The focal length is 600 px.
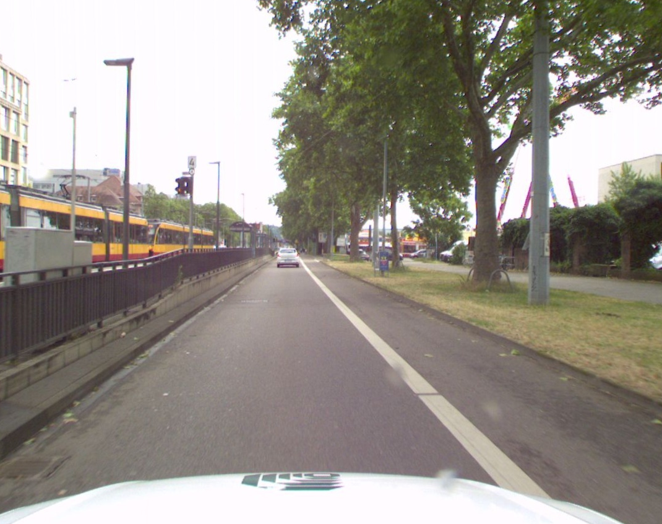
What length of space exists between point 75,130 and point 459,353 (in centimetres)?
612

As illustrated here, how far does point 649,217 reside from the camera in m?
27.1

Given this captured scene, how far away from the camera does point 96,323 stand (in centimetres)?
853

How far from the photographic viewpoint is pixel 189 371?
7450 millimetres

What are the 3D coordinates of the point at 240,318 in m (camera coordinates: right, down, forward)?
(-2.11, 1.23, 13.29)

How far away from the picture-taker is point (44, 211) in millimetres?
25165

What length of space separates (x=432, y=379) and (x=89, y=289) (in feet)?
15.6

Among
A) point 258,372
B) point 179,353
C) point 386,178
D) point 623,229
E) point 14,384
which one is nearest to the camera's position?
point 14,384

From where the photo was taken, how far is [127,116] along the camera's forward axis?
10690 millimetres

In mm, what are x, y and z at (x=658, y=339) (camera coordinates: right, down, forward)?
(5029, 1178, 9881)

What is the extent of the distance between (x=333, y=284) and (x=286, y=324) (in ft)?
45.1

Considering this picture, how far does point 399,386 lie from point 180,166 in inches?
556

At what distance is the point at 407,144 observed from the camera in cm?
3915

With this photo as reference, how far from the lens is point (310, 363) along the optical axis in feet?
26.0

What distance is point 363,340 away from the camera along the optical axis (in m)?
9.99

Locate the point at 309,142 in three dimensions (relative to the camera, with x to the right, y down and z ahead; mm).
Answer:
(-1511, -6864, 34581)

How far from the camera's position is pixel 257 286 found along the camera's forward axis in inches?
977

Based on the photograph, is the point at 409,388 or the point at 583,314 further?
the point at 583,314

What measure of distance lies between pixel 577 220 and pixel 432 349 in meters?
26.0

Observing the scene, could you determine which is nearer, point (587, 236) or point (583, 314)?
point (583, 314)

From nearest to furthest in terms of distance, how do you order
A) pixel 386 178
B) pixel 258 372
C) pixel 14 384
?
pixel 14 384, pixel 258 372, pixel 386 178

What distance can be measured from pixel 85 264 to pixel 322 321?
224 inches

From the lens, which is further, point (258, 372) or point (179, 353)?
point (179, 353)
